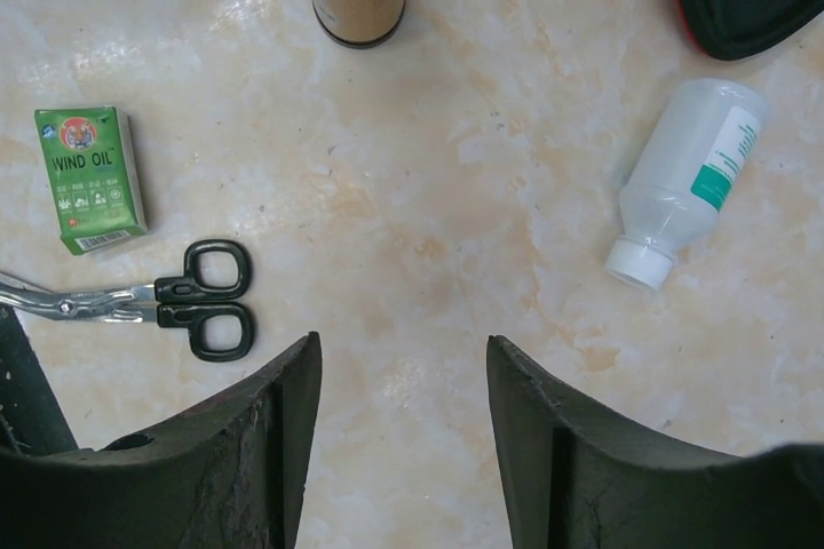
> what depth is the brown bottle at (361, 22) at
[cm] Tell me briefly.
The brown bottle at (361, 22) sits 21.9 centimetres from the camera.
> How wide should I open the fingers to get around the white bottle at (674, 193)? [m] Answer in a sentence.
Side to side, the width of the white bottle at (674, 193) is about 0.042 metres.
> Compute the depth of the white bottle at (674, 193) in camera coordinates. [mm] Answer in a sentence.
The distance from the camera to the white bottle at (674, 193) is 226 millimetres.
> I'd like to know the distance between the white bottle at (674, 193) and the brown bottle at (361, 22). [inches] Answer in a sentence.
The direct distance between the white bottle at (674, 193) and the brown bottle at (361, 22) works out to 6.4 inches.
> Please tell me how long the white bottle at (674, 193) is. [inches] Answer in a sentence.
The actual length of the white bottle at (674, 193) is close to 4.0 inches.
